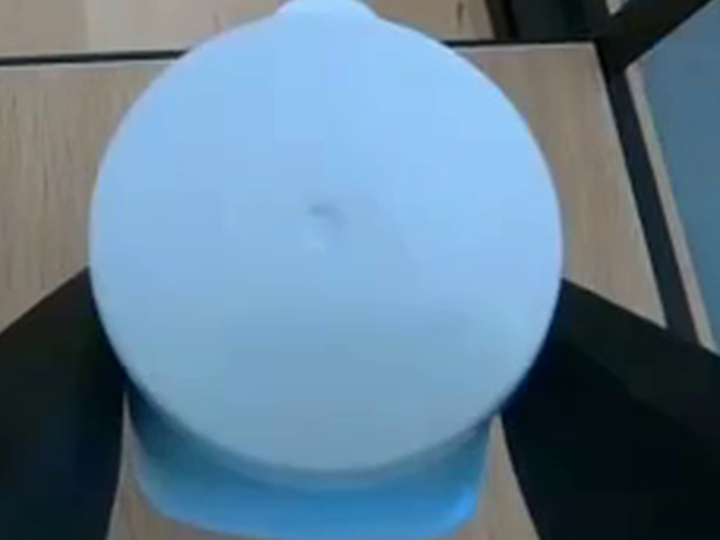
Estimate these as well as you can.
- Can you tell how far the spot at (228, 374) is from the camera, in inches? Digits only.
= 3.1
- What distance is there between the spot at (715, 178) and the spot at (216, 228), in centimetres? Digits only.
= 123.7
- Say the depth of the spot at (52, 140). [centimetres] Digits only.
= 16.9
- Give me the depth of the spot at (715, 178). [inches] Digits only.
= 48.9
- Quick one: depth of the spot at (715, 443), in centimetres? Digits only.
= 7.4
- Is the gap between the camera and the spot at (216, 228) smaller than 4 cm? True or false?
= false
